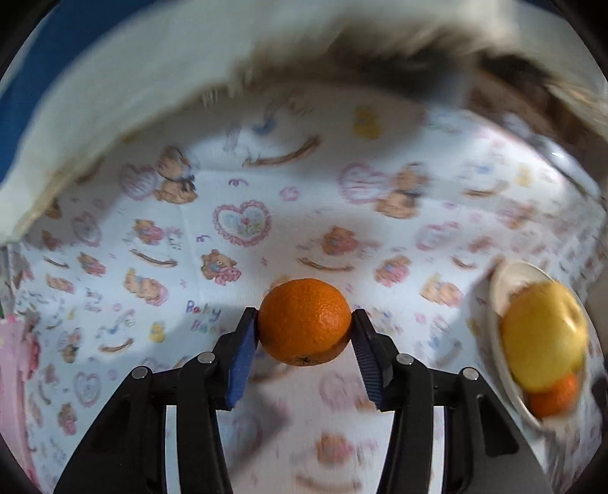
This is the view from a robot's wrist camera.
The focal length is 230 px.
Verify: the spot at pixel (201, 153) has smaller depth from the camera than the spot at pixel (112, 253). (yes/no)
yes

Could you check if the spot at pixel (385, 379) is closer to the camera than 0.046 m? (yes/no)
no

how far away is the spot at pixel (261, 83) from the camera in this shot
I need it in m. Digits only.
0.096

